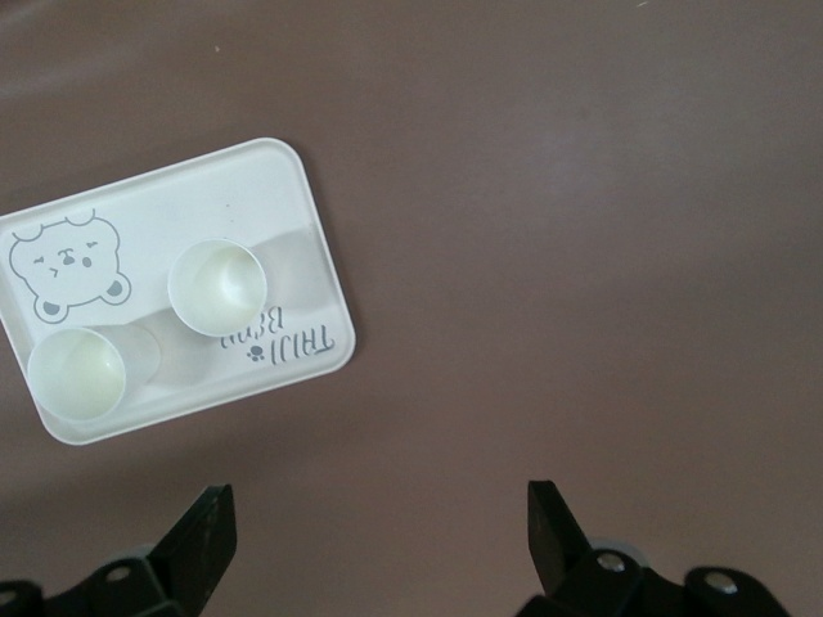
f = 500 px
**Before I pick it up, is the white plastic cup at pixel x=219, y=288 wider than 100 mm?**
Nope.

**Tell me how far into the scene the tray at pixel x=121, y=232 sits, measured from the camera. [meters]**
0.458 m.

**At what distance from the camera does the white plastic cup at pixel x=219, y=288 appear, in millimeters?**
434 mm.

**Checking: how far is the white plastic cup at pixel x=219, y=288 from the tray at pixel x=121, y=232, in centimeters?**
11.7 cm.

